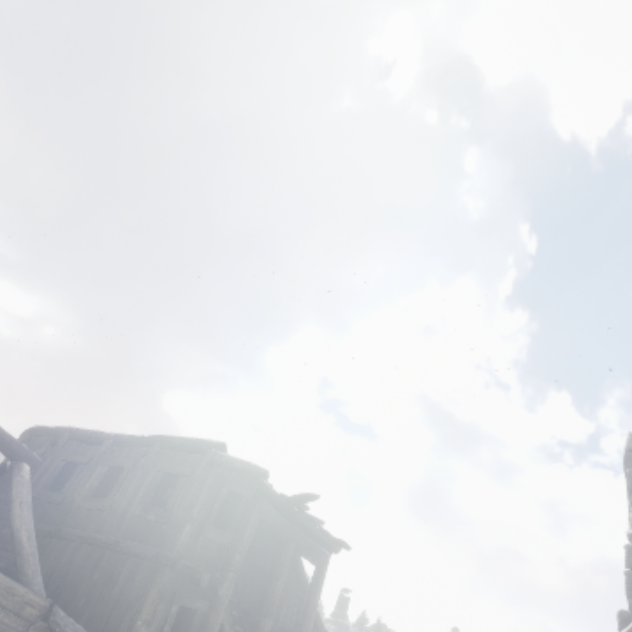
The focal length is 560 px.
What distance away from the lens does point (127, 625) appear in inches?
588

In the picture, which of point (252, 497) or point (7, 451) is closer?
point (7, 451)

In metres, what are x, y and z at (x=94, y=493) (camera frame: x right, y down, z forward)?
(-6.21, 4.89, 18.41)

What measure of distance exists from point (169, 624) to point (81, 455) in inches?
263

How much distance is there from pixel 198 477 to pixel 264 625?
505 cm

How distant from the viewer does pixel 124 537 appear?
1676 cm

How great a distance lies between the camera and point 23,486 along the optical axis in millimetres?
15806

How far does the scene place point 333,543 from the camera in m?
20.7

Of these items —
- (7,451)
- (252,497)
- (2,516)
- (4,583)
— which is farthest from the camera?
(252,497)

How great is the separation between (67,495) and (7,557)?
16.0 ft

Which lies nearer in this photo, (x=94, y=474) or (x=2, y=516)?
(x=2, y=516)

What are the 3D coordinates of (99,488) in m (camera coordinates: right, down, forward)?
(-6.12, 4.79, 18.56)

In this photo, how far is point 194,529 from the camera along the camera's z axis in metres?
16.3

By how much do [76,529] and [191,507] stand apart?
3.86 metres

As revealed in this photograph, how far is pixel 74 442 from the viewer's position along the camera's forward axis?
67.5ft

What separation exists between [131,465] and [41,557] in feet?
9.97

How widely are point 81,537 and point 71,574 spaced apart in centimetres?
88

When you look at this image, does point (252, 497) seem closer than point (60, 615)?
No

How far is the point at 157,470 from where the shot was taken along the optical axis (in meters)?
17.6

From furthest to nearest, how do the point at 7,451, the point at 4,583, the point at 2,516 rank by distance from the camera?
the point at 7,451 → the point at 2,516 → the point at 4,583

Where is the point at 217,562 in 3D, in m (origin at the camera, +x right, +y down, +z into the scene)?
(-2.45, 6.43, 17.00)

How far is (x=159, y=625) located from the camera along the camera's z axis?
15314 millimetres

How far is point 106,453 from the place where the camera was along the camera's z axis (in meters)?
19.4
